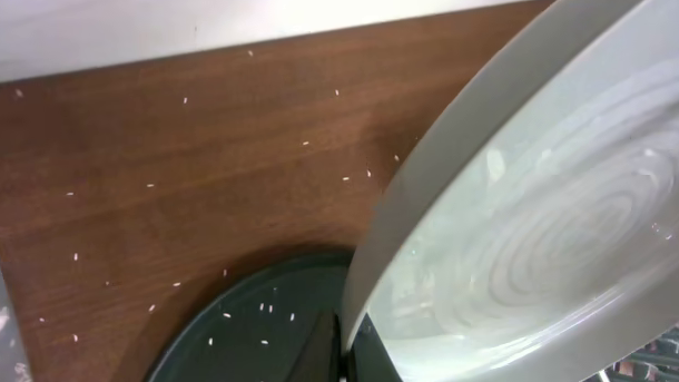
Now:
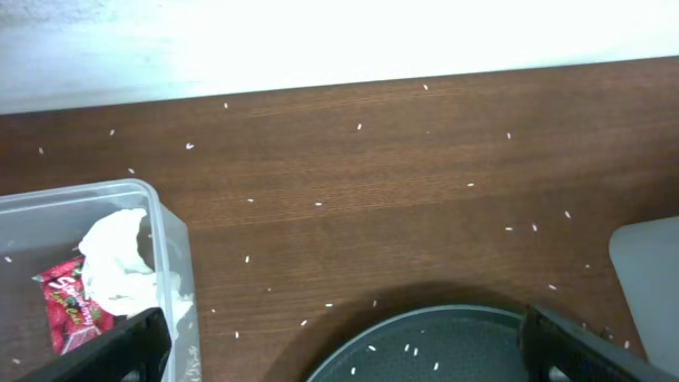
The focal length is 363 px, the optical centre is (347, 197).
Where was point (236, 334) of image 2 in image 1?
[74, 337]
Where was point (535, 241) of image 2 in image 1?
[371, 185]
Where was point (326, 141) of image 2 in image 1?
[150, 120]
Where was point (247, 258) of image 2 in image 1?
[76, 256]
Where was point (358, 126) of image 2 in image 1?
[184, 100]
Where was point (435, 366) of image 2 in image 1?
[291, 317]
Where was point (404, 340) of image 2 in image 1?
[259, 300]
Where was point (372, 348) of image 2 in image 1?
[227, 315]
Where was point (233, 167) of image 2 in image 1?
[41, 162]
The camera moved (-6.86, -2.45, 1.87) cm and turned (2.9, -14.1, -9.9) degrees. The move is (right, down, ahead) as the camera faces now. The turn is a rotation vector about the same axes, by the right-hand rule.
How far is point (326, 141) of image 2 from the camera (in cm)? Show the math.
Same point in image 1: (150, 120)
Lens distortion: small
With the camera's turn undone = (150, 120) rotated by (-2.9, 14.1, 9.9) degrees = (267, 123)
Disparity in x = 267 − 326 = -59 px
Pixels from centre = 267 − 347 = -80 px
Depth = (focal length × move right − pixels from centre × move ahead) ÷ disparity = (363 × (-6.86) − (-80) × 1.87) ÷ (-59) = (-2490.18 − (-149.6)) ÷ (-59) = -2340.58 ÷ (-59) = 39.7 cm
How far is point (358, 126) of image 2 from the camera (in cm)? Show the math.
Same point in image 1: (184, 100)
Lens distortion: small
With the camera's turn undone = (184, 100) rotated by (-2.9, 14.1, 9.9) degrees = (299, 108)
Disparity in x = 299 − 358 = -59 px
Pixels from centre = 299 − 347 = -48 px
Depth = (focal length × move right − pixels from centre × move ahead) ÷ disparity = (363 × (-6.86) − (-48) × 1.87) ÷ (-59) = (-2490.18 − (-89.76)) ÷ (-59) = -2400.42 ÷ (-59) = 40.7 cm
